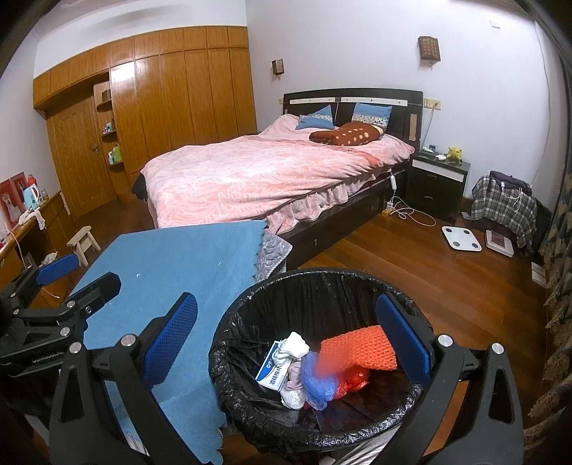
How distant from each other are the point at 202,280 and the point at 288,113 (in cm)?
281.4

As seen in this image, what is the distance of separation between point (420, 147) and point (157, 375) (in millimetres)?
2170

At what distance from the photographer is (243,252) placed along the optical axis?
20.70 inches

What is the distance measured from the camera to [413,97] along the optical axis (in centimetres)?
142.9

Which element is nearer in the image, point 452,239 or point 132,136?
point 452,239

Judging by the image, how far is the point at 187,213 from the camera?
30.48 inches

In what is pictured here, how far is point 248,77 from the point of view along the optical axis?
293.8cm

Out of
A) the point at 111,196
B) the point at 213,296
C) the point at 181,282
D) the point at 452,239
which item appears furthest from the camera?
the point at 111,196

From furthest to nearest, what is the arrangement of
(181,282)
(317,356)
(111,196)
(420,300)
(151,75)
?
1. (111,196)
2. (151,75)
3. (420,300)
4. (181,282)
5. (317,356)

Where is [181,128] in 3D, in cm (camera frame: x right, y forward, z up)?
(-155.3, 267.7, 155.8)

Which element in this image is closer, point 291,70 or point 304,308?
point 304,308

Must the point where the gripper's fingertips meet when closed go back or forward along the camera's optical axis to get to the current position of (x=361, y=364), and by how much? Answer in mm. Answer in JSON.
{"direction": "forward", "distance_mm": 136}

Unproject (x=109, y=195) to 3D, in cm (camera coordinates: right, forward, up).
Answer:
(-288.5, 266.2, 62.8)

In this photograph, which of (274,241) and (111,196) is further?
(111,196)

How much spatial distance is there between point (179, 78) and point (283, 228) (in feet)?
9.779

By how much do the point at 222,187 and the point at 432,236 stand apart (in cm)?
136.2

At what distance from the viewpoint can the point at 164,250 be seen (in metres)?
0.560

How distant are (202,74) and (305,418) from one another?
372.0 centimetres

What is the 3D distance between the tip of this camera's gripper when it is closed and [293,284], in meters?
0.295

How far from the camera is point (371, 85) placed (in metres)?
1.704

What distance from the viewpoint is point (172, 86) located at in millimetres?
2277

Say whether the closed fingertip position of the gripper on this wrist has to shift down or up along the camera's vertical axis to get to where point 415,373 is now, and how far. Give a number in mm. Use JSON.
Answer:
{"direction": "down", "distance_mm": 20}

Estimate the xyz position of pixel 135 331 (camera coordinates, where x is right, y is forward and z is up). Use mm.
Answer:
(-299, 323, -191)

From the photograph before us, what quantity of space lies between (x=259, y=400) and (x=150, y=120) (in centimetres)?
334.2

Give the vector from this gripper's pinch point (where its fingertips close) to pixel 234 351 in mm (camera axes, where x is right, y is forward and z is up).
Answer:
(-82, 165, -142)

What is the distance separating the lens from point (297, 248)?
3.605 ft

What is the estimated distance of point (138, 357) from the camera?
0.060m
